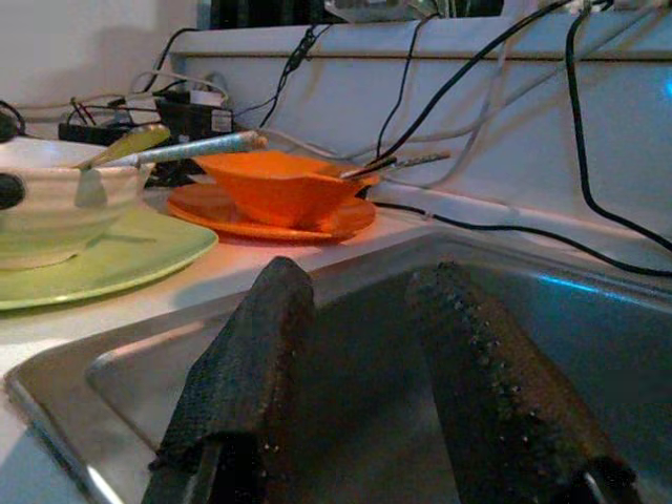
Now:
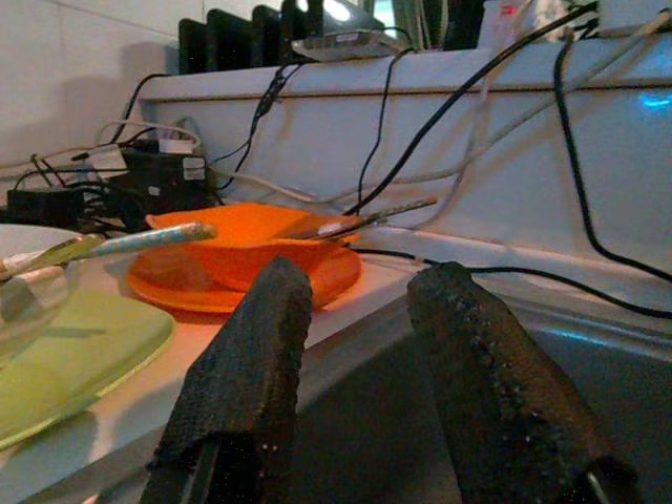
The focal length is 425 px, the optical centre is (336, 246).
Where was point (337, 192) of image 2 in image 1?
[356, 149]
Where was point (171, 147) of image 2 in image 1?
[201, 99]
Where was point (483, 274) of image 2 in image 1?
[487, 231]
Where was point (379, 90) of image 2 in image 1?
[403, 54]
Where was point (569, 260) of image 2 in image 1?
[567, 221]
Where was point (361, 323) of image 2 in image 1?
[374, 257]
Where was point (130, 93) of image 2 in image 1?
[163, 46]
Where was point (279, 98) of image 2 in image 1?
[307, 57]
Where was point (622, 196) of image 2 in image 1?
[620, 162]
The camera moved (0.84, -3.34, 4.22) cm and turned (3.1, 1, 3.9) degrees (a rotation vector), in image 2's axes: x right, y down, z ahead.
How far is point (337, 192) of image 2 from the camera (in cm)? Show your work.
In image 1: (356, 149)
Lens distortion: small
With the camera's turn undone = (356, 149) rotated by (-3.1, -1, -3.9) degrees = (343, 172)
Disparity in y = 172 − 192 = -20 px
Pixels from centre = 172 − 246 = -74 px
Depth = (focal length × move down − pixels from centre × move ahead) ÷ disparity = (425 × (-3.34) − (-74) × 4.22) ÷ (-20) = (-1419.5 − (-312.28)) ÷ (-20) = -1107.22 ÷ (-20) = 55.4 cm
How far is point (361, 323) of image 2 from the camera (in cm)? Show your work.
In image 1: (374, 257)
Lens distortion: small
With the camera's turn undone = (374, 257) rotated by (-3.1, -1, -3.9) degrees = (368, 278)
Disparity in y = 278 − 323 = -45 px
Pixels from centre = 278 − 246 = 32 px
Depth = (focal length × move down − pixels from centre × move ahead) ÷ disparity = (425 × (-3.34) − 32 × 4.22) ÷ (-45) = (-1419.5 − 135.04) ÷ (-45) = -1554.54 ÷ (-45) = 34.5 cm
